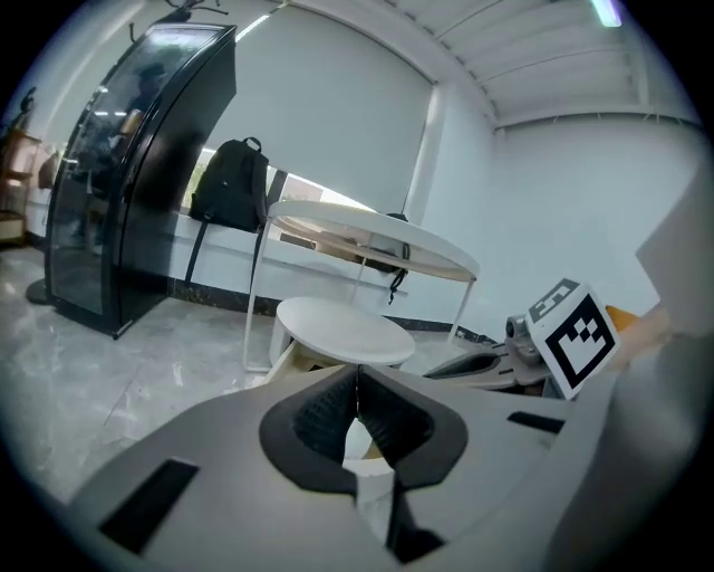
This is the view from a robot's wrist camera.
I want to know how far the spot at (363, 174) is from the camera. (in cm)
109.5

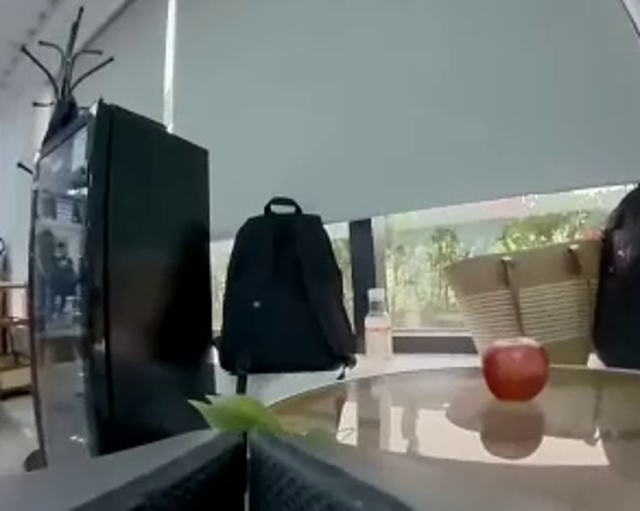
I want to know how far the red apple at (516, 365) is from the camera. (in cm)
36.6

